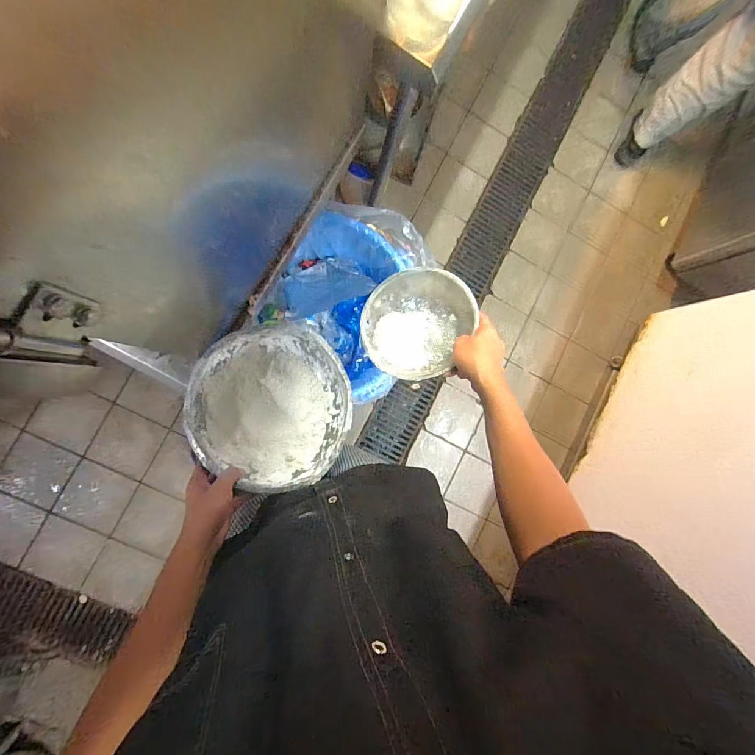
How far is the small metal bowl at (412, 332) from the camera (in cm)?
64.5
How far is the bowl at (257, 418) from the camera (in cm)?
62.0
